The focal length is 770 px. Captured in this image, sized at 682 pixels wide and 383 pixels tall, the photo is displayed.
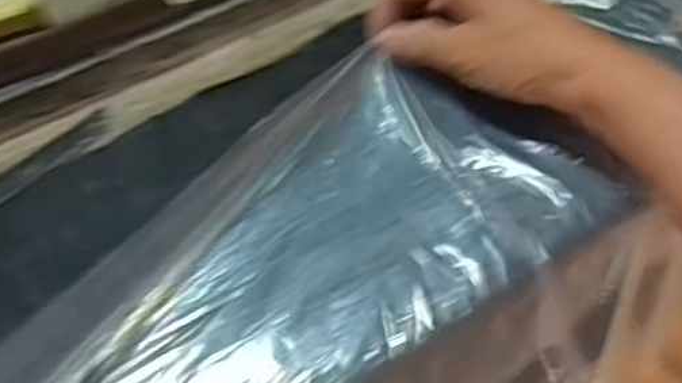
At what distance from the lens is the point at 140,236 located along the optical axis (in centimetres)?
38.9

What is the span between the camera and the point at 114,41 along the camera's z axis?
1.462ft

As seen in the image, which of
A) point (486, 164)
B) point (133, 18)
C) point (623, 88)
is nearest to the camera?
point (623, 88)

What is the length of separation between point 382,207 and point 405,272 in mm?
39

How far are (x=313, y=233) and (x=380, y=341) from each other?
0.067 m

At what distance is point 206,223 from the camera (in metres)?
0.392

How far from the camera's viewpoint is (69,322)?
1.187 feet

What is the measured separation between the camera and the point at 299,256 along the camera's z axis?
380 millimetres

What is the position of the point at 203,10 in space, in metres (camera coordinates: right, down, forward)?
(-0.082, -0.108, 0.458)

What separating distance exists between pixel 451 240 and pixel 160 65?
7.75 inches

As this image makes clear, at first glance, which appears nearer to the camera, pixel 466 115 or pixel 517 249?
pixel 517 249

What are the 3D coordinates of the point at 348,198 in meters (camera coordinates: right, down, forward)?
(0.004, 0.003, 0.396)

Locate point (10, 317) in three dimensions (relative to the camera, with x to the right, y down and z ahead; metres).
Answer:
(-0.151, 0.057, 0.364)

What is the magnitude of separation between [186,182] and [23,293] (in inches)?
3.64

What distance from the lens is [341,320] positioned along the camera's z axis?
359 millimetres

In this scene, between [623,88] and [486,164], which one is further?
[486,164]

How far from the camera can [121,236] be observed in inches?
15.30

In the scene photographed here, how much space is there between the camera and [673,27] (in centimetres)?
44.0

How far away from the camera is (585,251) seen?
1.269ft

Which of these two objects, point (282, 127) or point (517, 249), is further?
point (282, 127)

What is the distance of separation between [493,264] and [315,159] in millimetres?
109

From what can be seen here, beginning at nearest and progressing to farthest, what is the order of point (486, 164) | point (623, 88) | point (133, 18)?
point (623, 88)
point (486, 164)
point (133, 18)

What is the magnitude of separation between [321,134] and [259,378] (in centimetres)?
13.6
